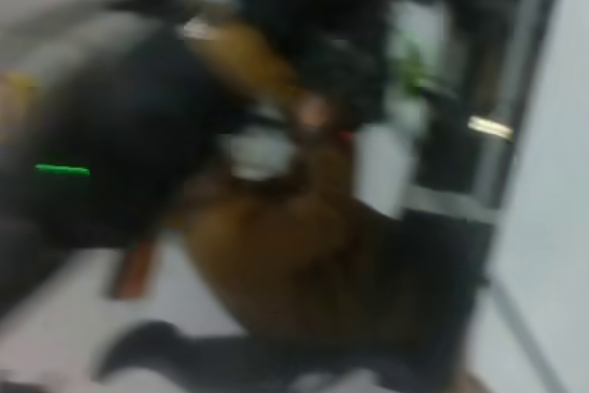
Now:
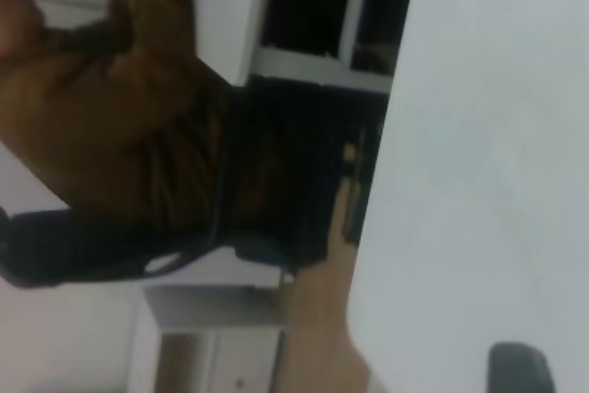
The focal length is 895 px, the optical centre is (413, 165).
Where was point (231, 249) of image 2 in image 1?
[372, 374]
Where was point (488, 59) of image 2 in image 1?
[577, 150]
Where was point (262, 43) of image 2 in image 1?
[413, 186]
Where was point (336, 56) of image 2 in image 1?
[475, 198]
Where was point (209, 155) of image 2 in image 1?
[362, 285]
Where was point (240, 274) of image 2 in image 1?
out of view
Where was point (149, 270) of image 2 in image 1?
[303, 390]
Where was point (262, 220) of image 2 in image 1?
[405, 347]
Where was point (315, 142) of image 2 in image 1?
[454, 277]
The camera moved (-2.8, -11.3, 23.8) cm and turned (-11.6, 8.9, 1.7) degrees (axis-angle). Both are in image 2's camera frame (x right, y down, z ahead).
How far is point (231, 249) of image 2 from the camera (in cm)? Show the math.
Same point in image 1: (372, 374)
Lens distortion: small
Corrected for the turn = (372, 374) rotated by (11.6, -8.9, -1.7) degrees = (237, 194)
Parallax in y = 194 - 249 = -55 px
Pixels from centre = 194 - 165 = 29 px
Depth = (focal length * move down - pixels from centre * move ahead) / parallax = (895 * (-11.3) - 29 * 23.8) / (-55) = (-10113.5 - 690.2) / (-55) = -10803.7 / (-55) = 196.4 cm
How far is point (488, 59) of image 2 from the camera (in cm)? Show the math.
Same point in image 1: (577, 150)
Lens distortion: small
Corrected for the turn = (577, 150) rotated by (11.6, -8.9, -1.7) degrees = (435, -36)
Parallax in y = -36 - 59 = -95 px
Pixels from centre = -36 - 165 = -201 px
Depth = (focal length * move down - pixels from centre * move ahead) / parallax = (895 * (-11.3) - (-201) * 23.8) / (-95) = (-10113.5 - (-4783.8)) / (-95) = -5329.7 / (-95) = 56.1 cm
